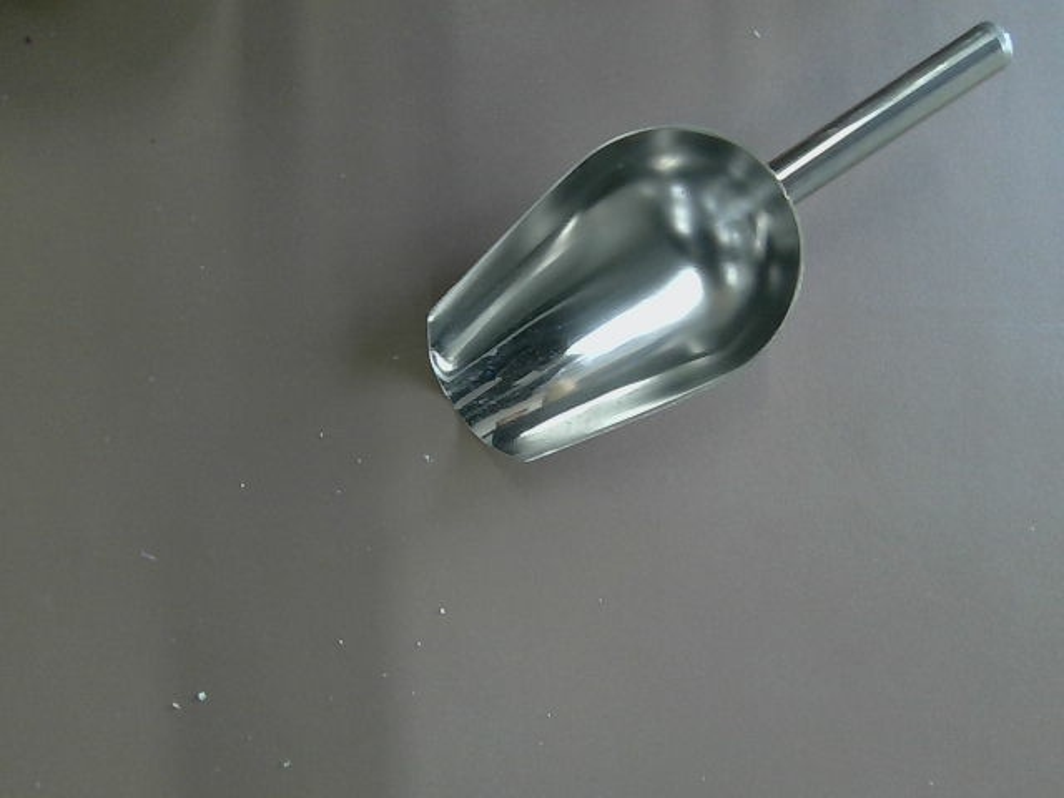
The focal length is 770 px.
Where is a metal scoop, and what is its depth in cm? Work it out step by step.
Position in the image: (624, 341)
Endpoints: (657, 128), (792, 301)
Size in the image = √((792 - 657)² + (301 - 128)²) = 219 px
Real size ≈ 8.2 cm
Depth = focal length · real size / size in the image = 770 · 8.2 / 219 = 28.8 cm
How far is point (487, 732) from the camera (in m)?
0.315
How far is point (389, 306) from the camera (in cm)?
31.5
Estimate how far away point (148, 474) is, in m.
0.309
